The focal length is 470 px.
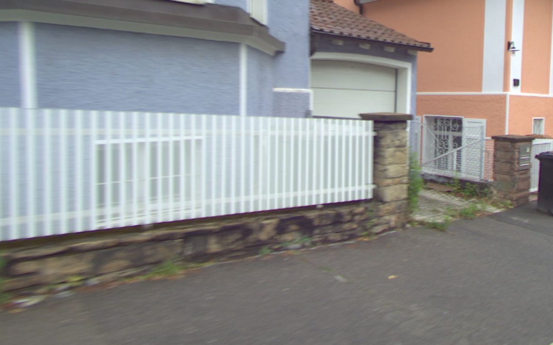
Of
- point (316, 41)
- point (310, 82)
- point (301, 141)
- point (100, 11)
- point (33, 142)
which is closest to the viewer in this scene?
point (33, 142)

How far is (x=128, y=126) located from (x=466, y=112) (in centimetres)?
949

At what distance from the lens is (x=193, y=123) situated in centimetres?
413

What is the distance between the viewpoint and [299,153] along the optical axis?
4.77m

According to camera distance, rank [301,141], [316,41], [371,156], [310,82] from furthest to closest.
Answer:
[310,82] > [316,41] > [371,156] > [301,141]

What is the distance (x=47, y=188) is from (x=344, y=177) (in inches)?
113

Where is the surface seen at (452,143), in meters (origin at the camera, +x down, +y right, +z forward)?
(-0.74, 4.72, 12.03)

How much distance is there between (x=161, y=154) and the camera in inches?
162

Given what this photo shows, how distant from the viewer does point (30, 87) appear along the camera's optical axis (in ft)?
13.5

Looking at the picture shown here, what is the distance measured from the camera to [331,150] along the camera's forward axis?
16.5 feet

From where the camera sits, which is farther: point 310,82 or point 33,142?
point 310,82

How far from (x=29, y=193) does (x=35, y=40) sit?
123cm

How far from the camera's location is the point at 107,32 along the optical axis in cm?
438

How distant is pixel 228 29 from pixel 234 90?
0.65 meters

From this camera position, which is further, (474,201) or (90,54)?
(474,201)

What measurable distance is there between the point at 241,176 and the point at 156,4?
1.83 m

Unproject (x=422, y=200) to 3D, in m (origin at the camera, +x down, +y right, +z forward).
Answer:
(0.43, 2.29, 7.16)

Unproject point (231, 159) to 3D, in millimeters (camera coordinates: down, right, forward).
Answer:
(-122, -405, 4383)

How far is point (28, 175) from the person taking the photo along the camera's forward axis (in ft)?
13.8

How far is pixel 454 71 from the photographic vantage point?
11436mm

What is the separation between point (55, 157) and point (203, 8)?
6.60 feet

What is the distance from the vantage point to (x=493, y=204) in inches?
278
